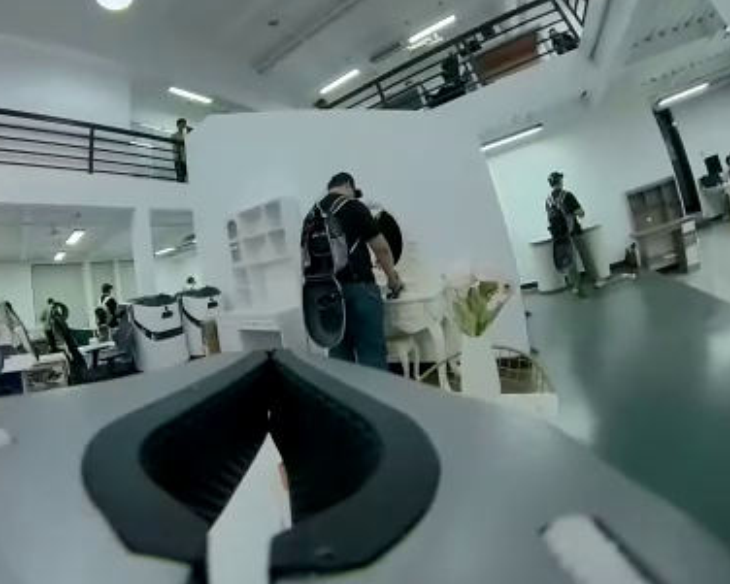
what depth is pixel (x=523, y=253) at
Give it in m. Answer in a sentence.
Pixel (x=523, y=253) sits 4.18 meters from the camera.
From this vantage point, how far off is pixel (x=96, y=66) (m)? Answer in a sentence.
Along the camera's viewing axis, pixel (x=96, y=66) is 2.30 meters out.
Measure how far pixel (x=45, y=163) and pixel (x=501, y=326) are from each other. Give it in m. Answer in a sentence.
A string stretched from pixel (x=45, y=163) to pixel (x=501, y=326) would measure 5.27 meters.
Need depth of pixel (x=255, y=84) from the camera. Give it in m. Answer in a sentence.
Relative to the camera, pixel (x=255, y=84) sits at a depth of 5.00 meters.
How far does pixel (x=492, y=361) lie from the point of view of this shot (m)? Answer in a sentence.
From the viewpoint of this photo, pixel (x=492, y=361) is 0.58 meters away.
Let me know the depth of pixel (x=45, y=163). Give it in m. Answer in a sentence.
Pixel (x=45, y=163) appears at a camera distance of 2.00 meters.
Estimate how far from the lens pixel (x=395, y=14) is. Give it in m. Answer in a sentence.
The distance between the lens and pixel (x=395, y=14) is 4.26 meters.
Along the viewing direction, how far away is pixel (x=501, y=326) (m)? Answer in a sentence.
The camera sees pixel (x=501, y=326) at a depth of 2.36 meters.
